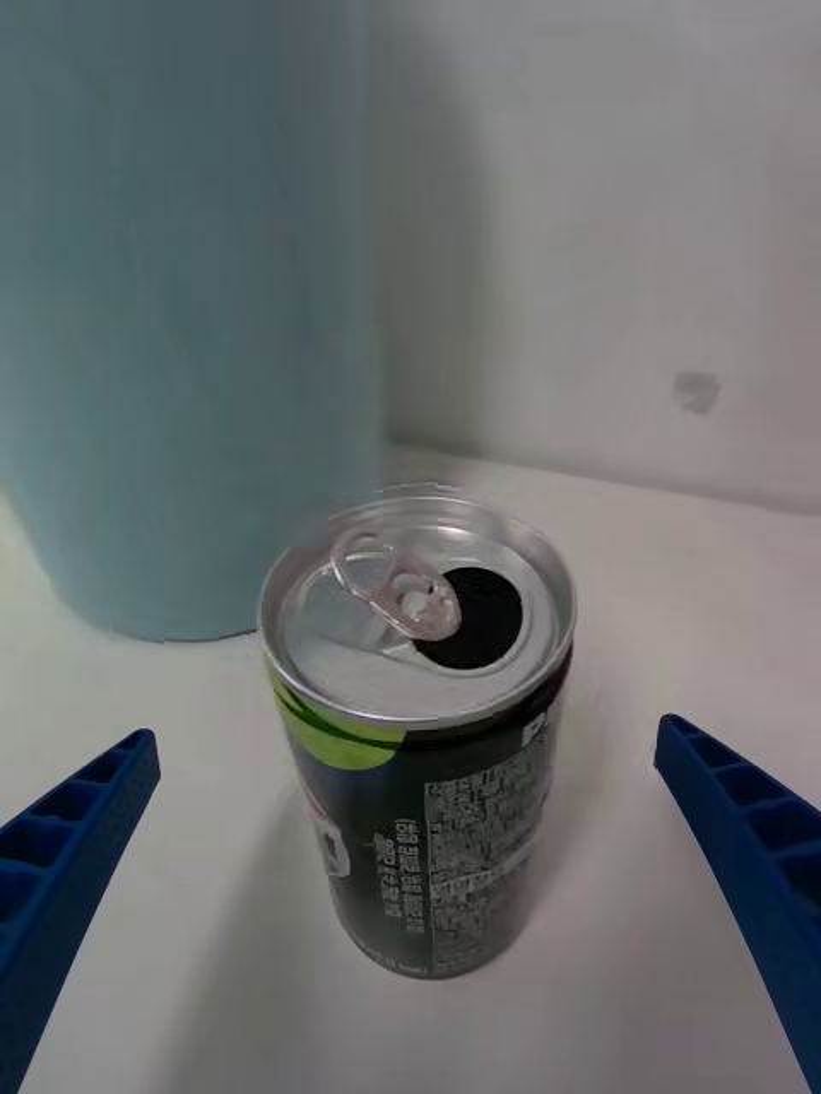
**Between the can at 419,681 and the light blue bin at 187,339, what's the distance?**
0.124 m.

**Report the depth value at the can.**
0.100 m.

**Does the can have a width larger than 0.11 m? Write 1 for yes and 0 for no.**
0

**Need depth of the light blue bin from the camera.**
0.177 m.

